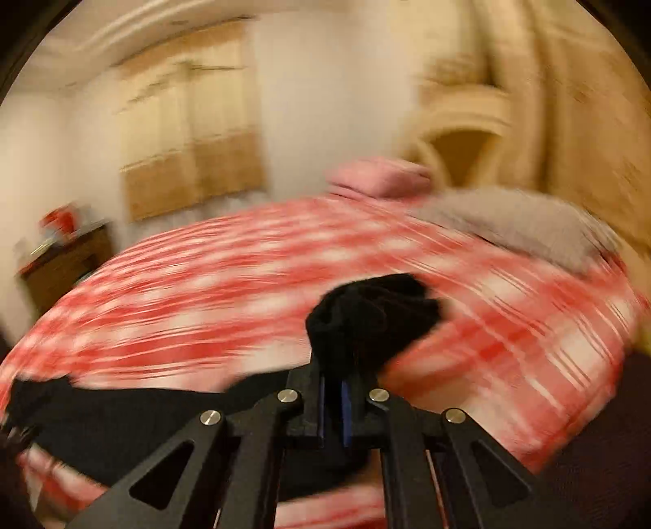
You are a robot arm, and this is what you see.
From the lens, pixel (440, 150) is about 1.108 meters away.
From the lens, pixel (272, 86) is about 1.842 meters away.
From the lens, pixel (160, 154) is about 1.814 meters away.
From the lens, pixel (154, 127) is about 1.683 meters away.
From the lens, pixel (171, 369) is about 0.298 meters away.
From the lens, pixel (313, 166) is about 2.242 meters away.
